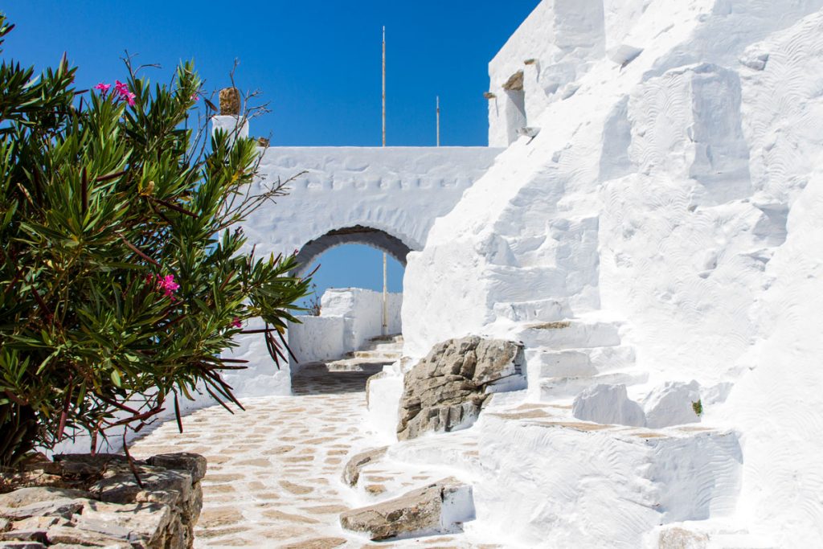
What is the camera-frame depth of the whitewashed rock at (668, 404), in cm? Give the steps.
Edges: (645, 399), (700, 399)
Real span across the line of sight: about 33.6 cm
Span in the image = 700 - 645 = 55 px
Focal length: about 700 px
Depth = focal length * real span / span in the image = 700 * 33.6 / 55 = 427.6 cm
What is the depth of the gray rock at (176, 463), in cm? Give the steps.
Edges: (149, 457), (204, 477)
Real span across the line of sight: about 27.4 cm
Span in the image = sqrt((204 - 149)^2 + (477 - 457)^2) = 59 px
Depth = focal length * real span / span in the image = 700 * 27.4 / 59 = 325.1 cm
